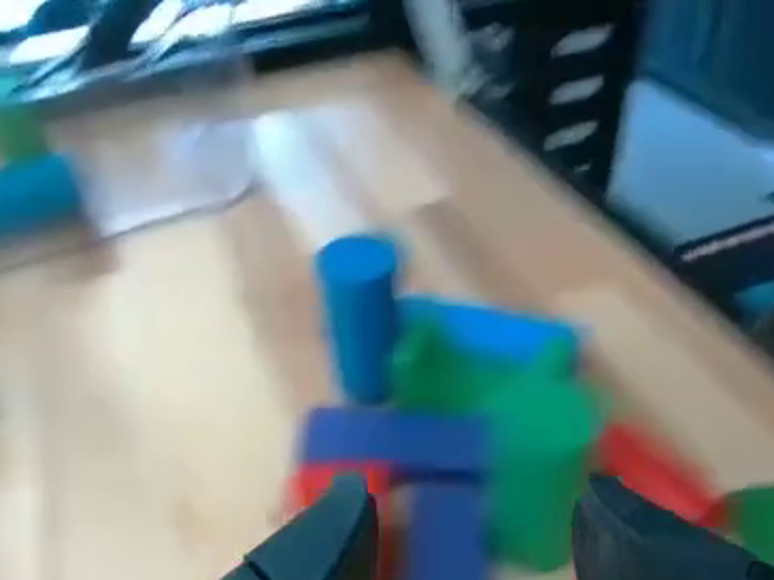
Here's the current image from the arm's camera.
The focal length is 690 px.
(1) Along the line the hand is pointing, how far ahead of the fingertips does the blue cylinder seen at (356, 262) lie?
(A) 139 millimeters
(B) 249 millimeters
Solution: (A)
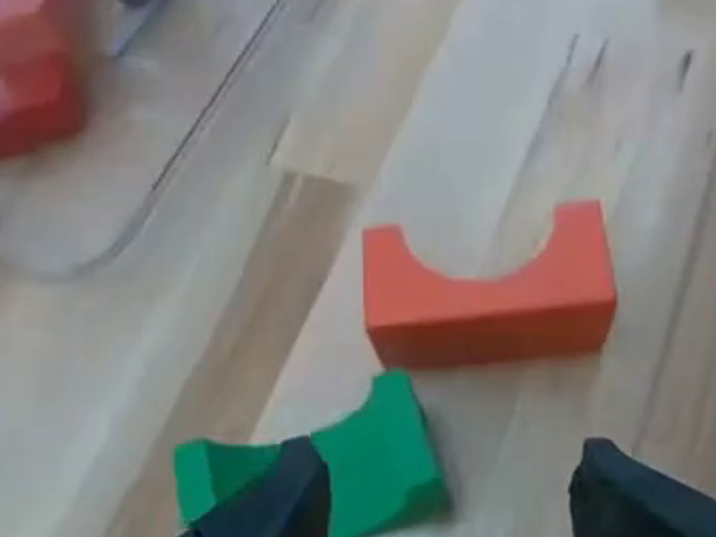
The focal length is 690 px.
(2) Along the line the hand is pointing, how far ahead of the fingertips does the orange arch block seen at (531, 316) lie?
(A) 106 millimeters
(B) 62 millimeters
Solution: (B)
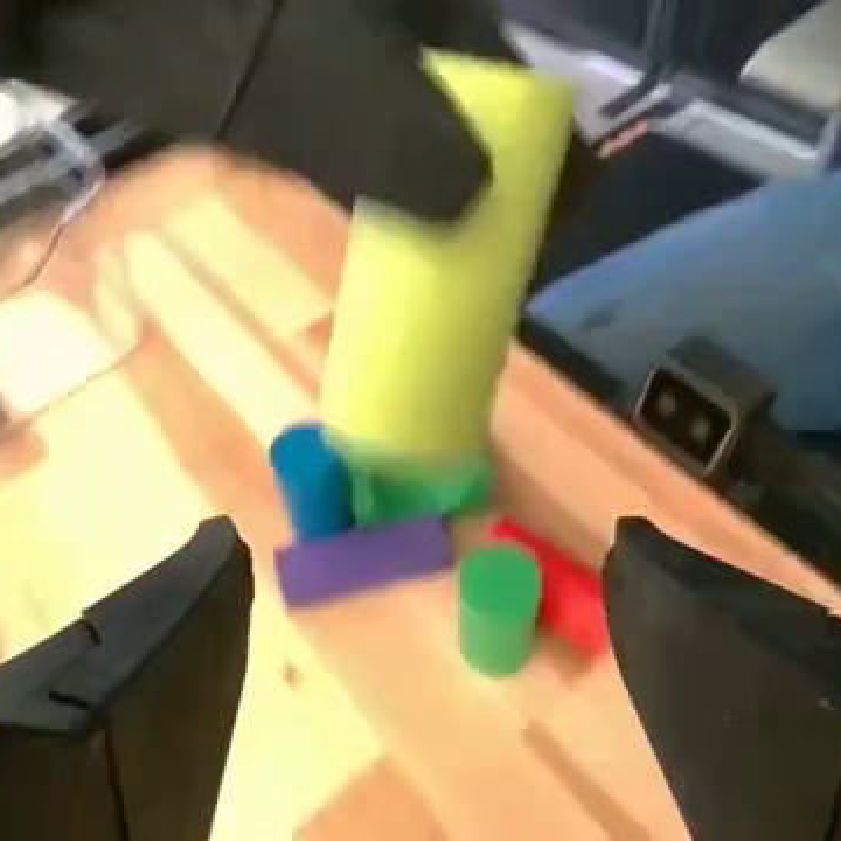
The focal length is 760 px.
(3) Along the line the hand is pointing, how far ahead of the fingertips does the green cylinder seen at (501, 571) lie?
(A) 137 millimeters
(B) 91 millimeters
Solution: (A)
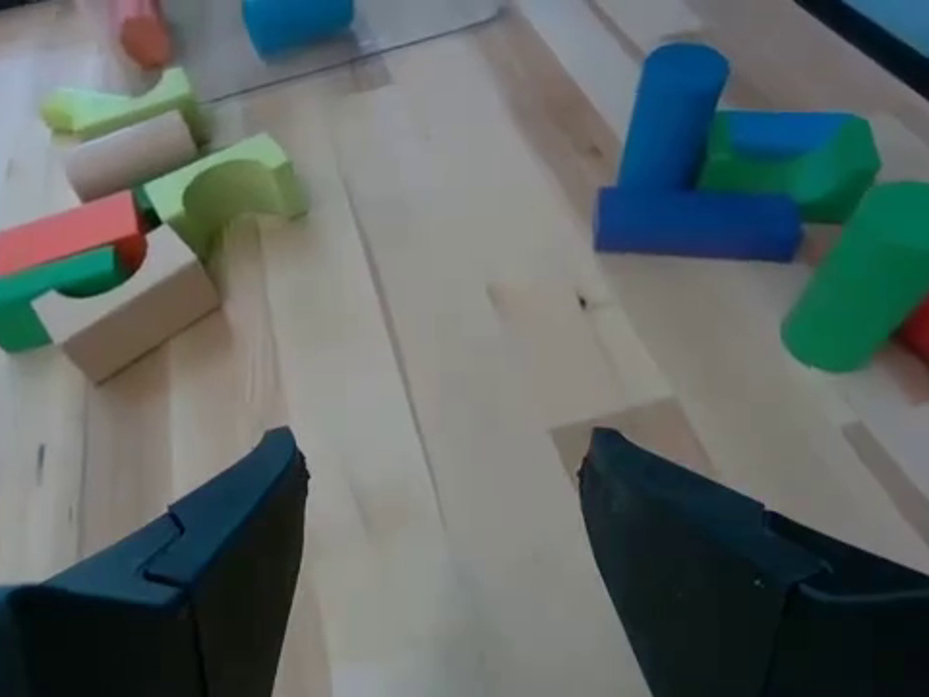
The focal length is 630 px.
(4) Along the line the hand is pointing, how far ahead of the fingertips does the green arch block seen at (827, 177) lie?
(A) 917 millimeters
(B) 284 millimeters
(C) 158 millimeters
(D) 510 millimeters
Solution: (C)
